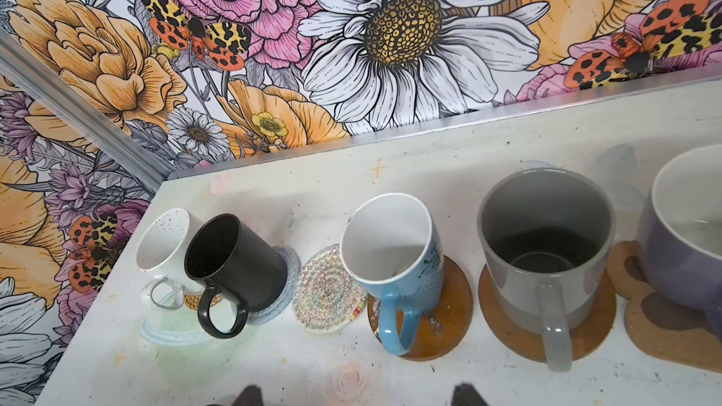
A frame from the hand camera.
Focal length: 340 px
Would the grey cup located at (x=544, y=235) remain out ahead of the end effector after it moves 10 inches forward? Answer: No.
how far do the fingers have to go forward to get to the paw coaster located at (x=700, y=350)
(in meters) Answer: 0.115 meters.
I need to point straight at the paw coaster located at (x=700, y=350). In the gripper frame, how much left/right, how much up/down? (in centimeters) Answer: Right: 25.6 centimeters, down: 11.1 centimeters.
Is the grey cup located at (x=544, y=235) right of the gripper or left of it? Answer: Right.
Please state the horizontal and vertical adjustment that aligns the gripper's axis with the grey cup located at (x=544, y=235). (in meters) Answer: Right: 0.169 meters, down: 0.066 meters.
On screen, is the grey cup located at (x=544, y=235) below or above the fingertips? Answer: Above.
